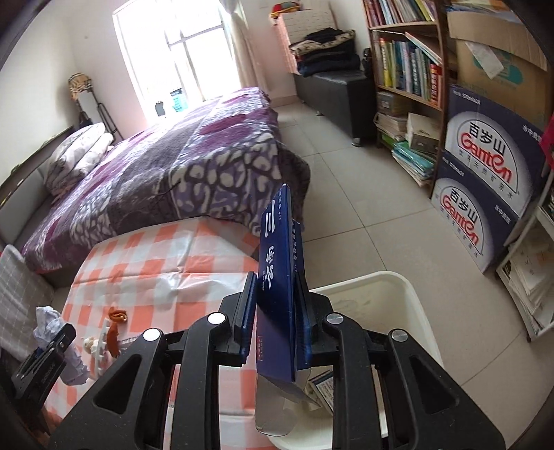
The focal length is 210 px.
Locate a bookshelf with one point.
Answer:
(405, 59)

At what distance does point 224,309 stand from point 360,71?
63.76 inches

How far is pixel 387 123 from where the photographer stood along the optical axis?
0.84m

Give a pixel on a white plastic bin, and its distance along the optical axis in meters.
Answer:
[409,298], 0.242 meters

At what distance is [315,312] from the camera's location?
84mm

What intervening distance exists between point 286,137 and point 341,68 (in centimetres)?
71.6

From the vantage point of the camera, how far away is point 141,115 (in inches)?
76.10

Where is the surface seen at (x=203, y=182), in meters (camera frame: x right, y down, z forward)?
(-0.175, -0.104, 0.480)

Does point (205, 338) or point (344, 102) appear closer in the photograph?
point (205, 338)

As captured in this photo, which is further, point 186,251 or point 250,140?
point 250,140

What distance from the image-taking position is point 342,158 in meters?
1.03

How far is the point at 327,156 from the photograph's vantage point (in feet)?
3.52

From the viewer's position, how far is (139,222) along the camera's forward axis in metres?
0.51

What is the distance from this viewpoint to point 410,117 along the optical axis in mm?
650

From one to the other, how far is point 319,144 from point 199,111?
0.76 meters

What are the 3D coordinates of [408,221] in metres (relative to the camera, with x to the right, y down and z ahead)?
(0.459, -0.016, 0.647)

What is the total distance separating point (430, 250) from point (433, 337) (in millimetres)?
465

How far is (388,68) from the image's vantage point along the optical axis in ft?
2.16

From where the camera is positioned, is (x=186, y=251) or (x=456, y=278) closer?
(x=186, y=251)
